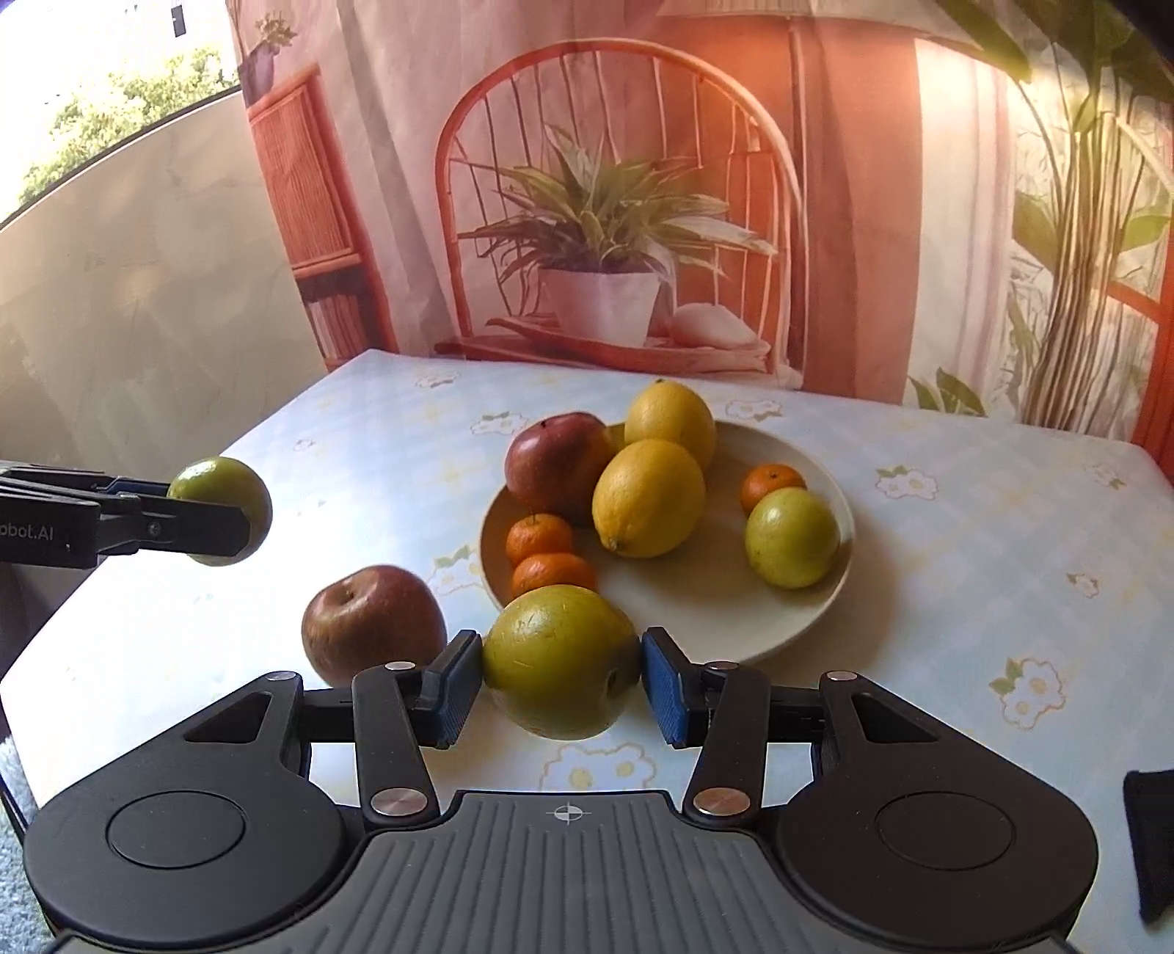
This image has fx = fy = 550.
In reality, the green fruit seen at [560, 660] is 3.9 cm wide.
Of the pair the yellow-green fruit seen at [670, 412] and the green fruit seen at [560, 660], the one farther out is the yellow-green fruit.
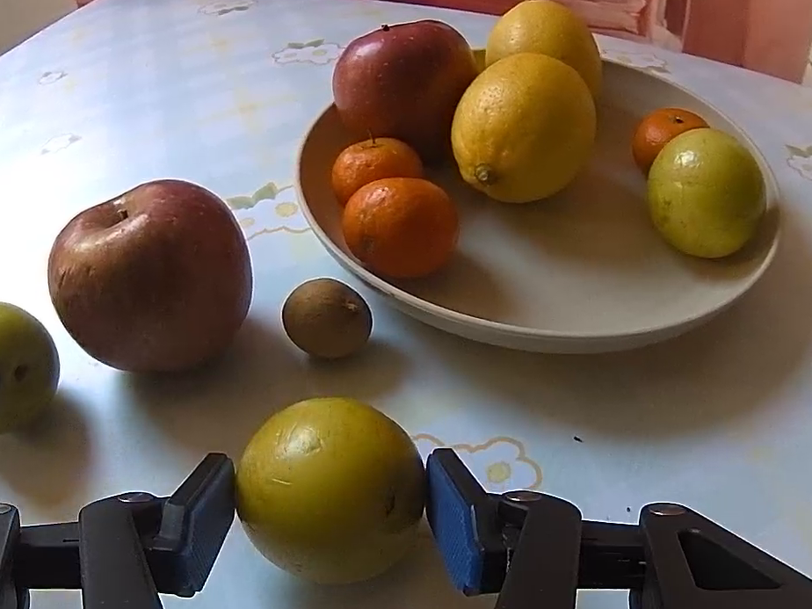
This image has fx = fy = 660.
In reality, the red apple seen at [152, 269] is 6.3 cm wide.
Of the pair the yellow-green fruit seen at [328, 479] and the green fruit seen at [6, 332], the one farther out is the green fruit.
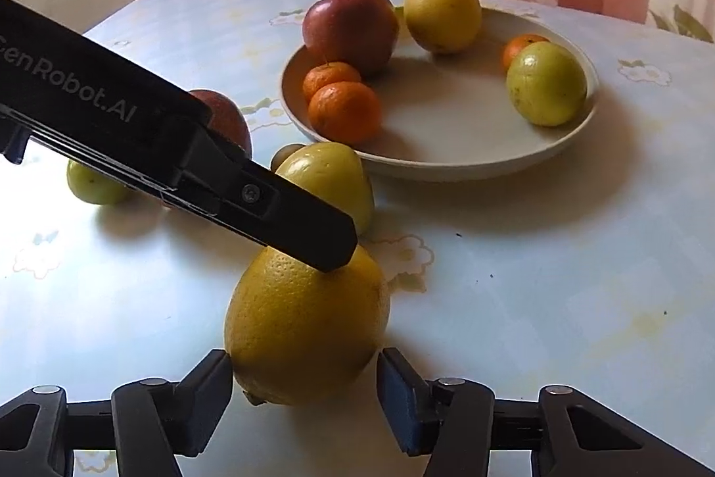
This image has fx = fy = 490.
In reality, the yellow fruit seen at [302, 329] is 4.9 cm wide.
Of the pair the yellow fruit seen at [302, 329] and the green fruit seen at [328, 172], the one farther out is the green fruit.
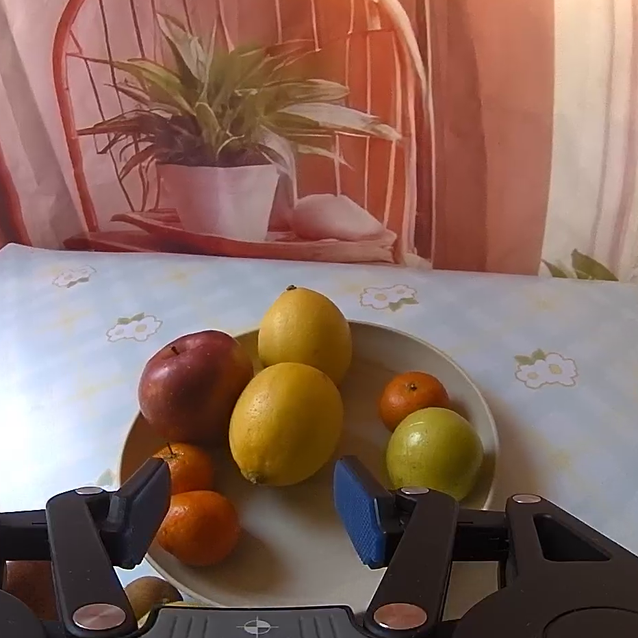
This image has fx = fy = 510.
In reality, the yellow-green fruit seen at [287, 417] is 5.2 cm wide.
